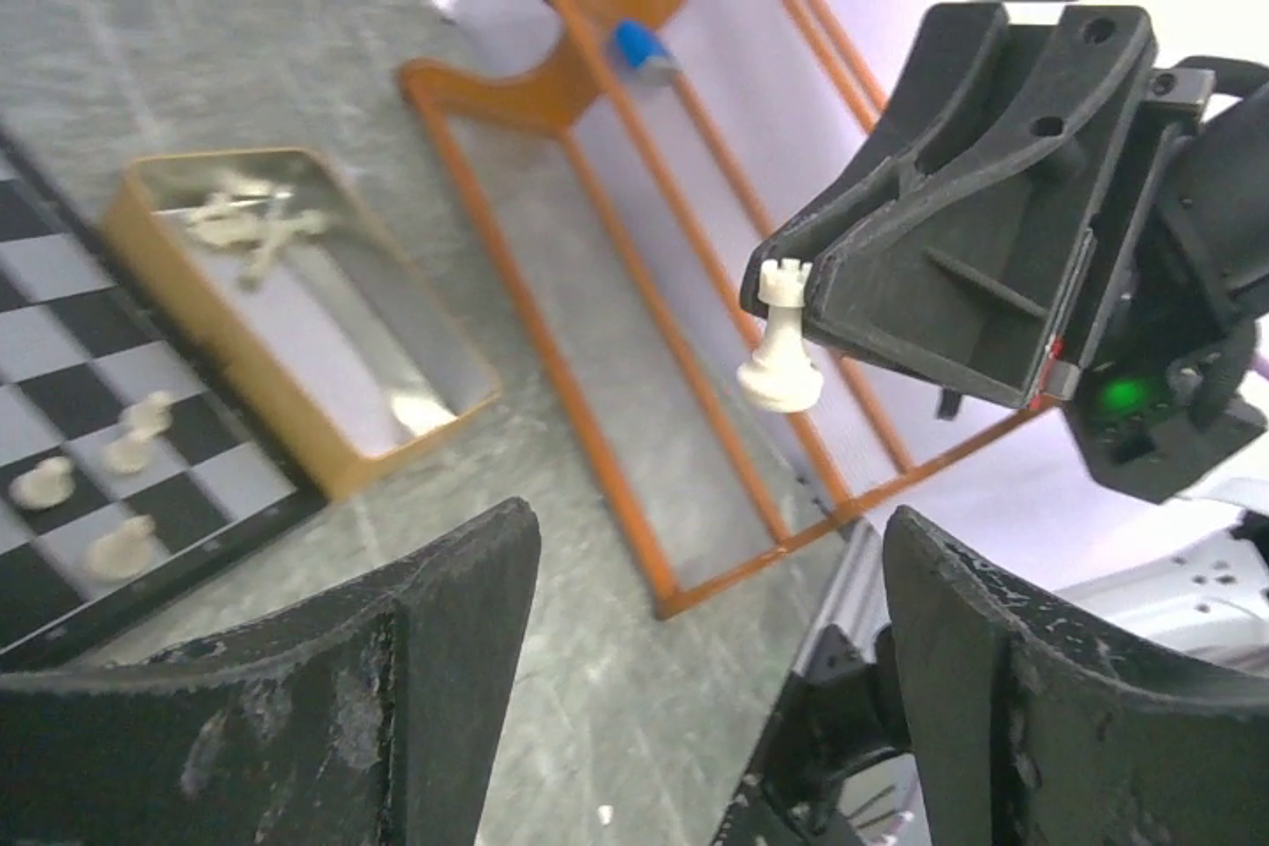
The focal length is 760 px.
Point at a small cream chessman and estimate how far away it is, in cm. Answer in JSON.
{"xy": [779, 378], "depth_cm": 14.8}
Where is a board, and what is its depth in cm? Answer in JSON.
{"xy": [89, 348], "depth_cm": 34.3}
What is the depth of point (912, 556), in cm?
12.4
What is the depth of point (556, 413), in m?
0.579
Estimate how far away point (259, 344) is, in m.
0.369
